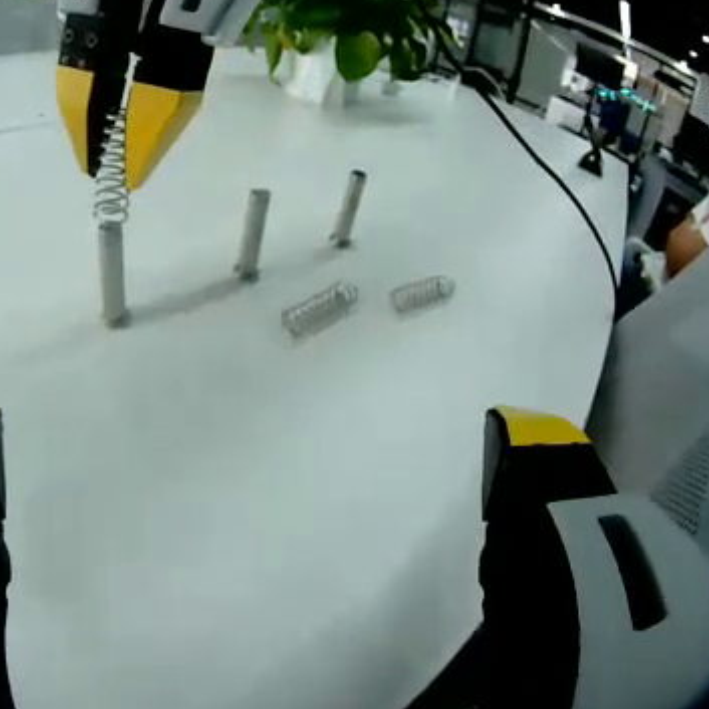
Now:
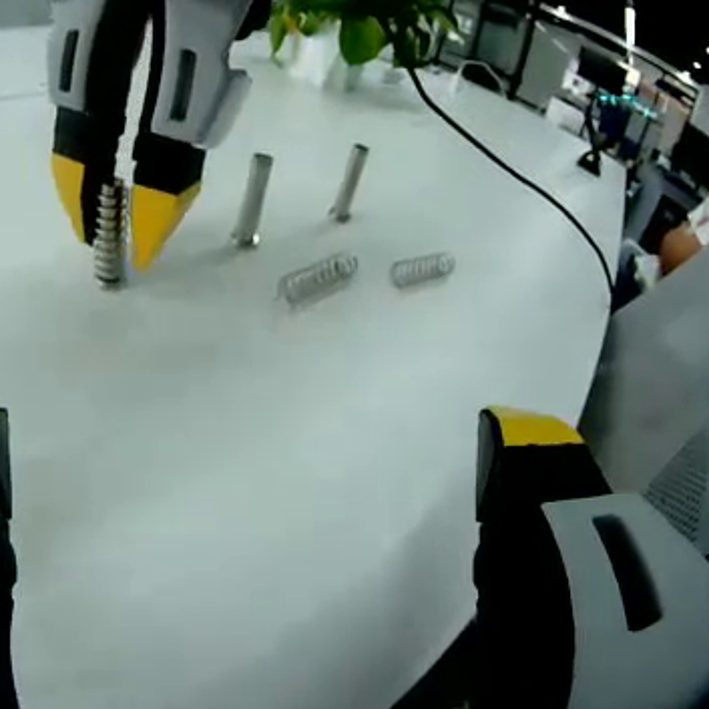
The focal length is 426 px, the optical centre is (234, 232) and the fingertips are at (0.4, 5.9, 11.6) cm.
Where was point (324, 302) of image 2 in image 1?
[325, 332]
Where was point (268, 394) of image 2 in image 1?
[270, 426]
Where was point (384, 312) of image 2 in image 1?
[385, 338]
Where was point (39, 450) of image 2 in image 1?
[37, 482]
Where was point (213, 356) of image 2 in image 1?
[215, 387]
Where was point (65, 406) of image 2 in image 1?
[68, 438]
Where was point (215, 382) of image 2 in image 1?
[219, 416]
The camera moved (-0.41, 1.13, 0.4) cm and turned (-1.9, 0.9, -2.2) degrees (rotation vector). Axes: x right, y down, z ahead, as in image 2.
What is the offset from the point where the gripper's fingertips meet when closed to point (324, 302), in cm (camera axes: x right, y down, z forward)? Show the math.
Match in image 1: (325, 332)
Lens distortion: too large to triangulate
Depth ≈ 22.9 cm
Right of the camera = (x - centre x) * depth / focal length = (324 - 234) * 22.9 / 426 = 4.8 cm
Down from the camera = (y - centre y) * depth / focal length = (302 - 232) * 22.9 / 426 = 3.8 cm
Offset = (right, down, depth) - fingertips = (4.8, 3.8, 22.9) - (0.4, 5.9, 11.6) = (4.4, -2.1, 11.3) cm
Is that point where the fingertips would close? no
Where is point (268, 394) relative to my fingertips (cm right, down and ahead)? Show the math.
Match in image 1: (270, 426)
Lens distortion: too large to triangulate
Depth ≈ 17.2 cm
Right of the camera ≈ 1.4 cm
Down from the camera ≈ 6.9 cm
Offset = (right, down, depth) - fingertips = (1.4, 6.9, 17.2) - (0.4, 5.9, 11.6) = (1.0, 1.0, 5.6) cm
Is that point where the fingertips would close? no
